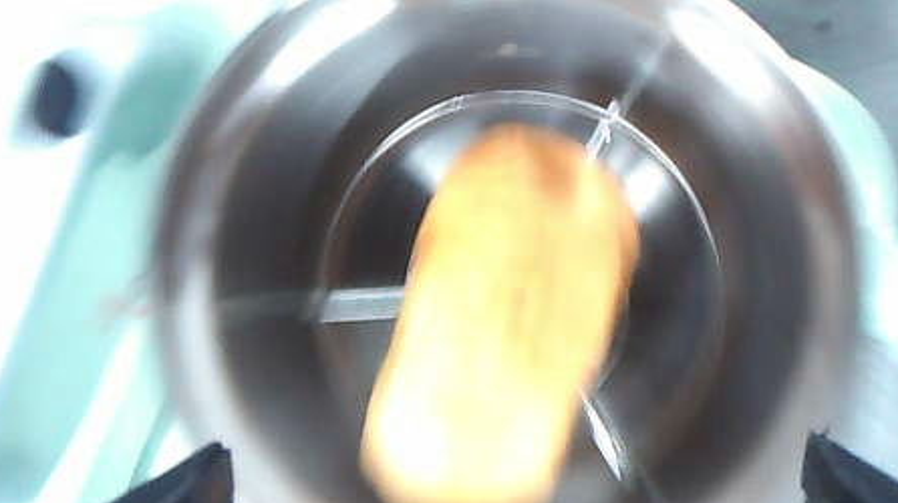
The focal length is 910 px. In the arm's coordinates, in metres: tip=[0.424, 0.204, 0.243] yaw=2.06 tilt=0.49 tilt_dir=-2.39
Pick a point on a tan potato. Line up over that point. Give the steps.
Tan potato: pixel (496, 330)
Where the gripper would land: (566, 422)
Offset right in the picture ≈ -0.014 m
Offset up in the picture ≈ 0.020 m
Picture right, in the arm's axes = (cos(yaw), sin(yaw)) = (cos(2.06), sin(2.06)) = (-0.470, 0.883)
Picture up, in the arm's axes = (-sin(yaw), cos(yaw)) = (-0.883, -0.470)
Move = offset right · picture right + offset up · picture up = -0.014 · (-0.470, 0.883) + 0.020 · (-0.883, -0.470) = (-0.011, -0.022) m
New position = tip + move = (0.424, 0.204) + (-0.011, -0.022) = (0.413, 0.182) m
Distance to move = √((-0.011)² + (-0.022)²) = 0.025 m
Lined up already (within 0.02 m)? 0.025 ≥ 0.02, so no
